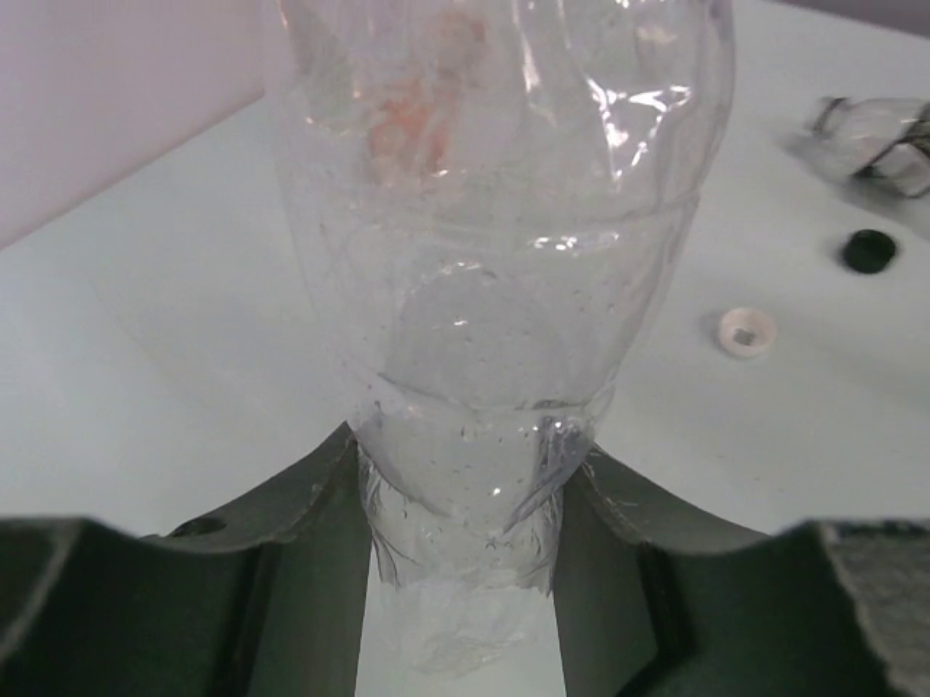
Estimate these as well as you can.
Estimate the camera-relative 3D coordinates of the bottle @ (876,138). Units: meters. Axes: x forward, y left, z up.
0.383, -0.278, 0.146
